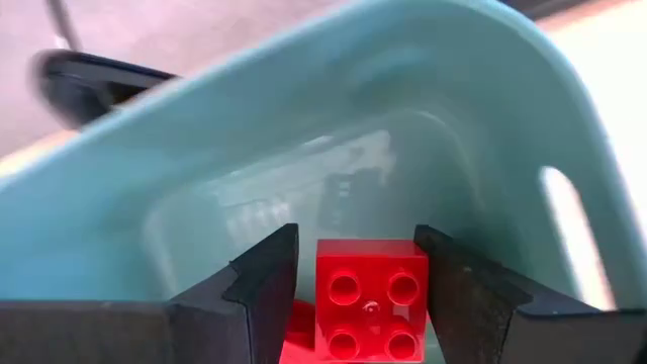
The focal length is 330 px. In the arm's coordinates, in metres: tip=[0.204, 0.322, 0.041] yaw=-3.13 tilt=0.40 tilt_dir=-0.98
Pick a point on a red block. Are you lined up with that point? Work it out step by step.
Red block: at (371, 297)
Spot straight below the gripper: (356, 242)
Offset right in the image ≈ 0.006 m
Offset up in the image ≈ -0.011 m
Image right, in the arm's axes = (cos(yaw), sin(yaw)) = (cos(-3.13), sin(-3.13)) = (-1.000, -0.012)
Image up, in the arm's axes = (-sin(yaw), cos(yaw)) = (0.012, -1.000)
Move = offset right * image right + offset up * image up = 0.006 * (-1.000, -0.012) + (-0.011) * (0.012, -1.000) = (-0.006, 0.011) m
Goal = tip + move = (0.204, 0.322) + (-0.006, 0.011) = (0.198, 0.333) m
Distance to move = sqrt((-0.006)^2 + 0.011^2) = 0.013 m
Lined up (within 0.02 m)? 0.013 < 0.02, so yes
